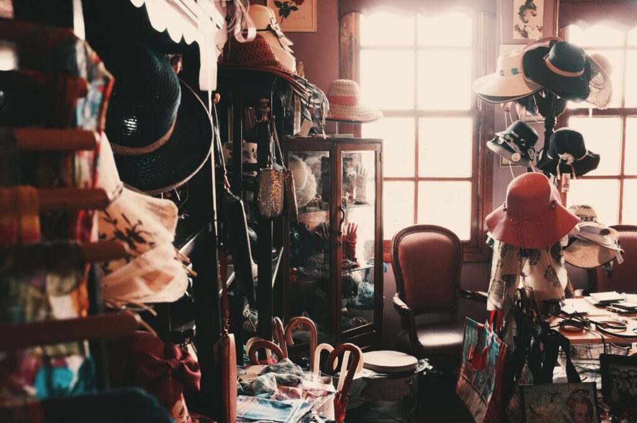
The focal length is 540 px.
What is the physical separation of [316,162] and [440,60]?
56.1 inches

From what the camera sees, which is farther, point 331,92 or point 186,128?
point 331,92

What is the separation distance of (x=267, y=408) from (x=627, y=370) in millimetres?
1820

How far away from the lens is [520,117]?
11.3 ft

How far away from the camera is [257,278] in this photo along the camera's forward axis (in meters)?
2.38

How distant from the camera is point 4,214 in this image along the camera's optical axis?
409mm

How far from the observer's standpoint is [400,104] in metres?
3.96

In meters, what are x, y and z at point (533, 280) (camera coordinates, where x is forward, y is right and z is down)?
(2.52, 1.00, 0.32)

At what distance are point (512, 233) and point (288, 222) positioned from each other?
1.25 m

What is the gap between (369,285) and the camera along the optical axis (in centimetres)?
359

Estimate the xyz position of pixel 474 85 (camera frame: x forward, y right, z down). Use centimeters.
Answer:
(338, 98, -79)

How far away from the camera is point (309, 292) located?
3.32m

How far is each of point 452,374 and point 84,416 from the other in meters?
3.47

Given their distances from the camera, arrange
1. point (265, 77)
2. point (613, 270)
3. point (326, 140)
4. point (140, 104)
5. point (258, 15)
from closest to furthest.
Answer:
point (140, 104)
point (265, 77)
point (258, 15)
point (326, 140)
point (613, 270)

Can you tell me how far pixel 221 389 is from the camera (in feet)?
3.99

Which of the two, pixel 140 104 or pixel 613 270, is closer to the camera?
pixel 140 104

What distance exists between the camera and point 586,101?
11.5ft

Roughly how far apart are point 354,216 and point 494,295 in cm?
115

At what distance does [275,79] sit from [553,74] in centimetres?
163

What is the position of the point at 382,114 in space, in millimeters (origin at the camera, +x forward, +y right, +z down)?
(3818, 454, -686)

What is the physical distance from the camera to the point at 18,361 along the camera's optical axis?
0.42 m

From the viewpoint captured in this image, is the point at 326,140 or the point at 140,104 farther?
the point at 326,140

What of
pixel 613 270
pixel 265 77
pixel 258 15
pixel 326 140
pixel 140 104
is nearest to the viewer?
pixel 140 104
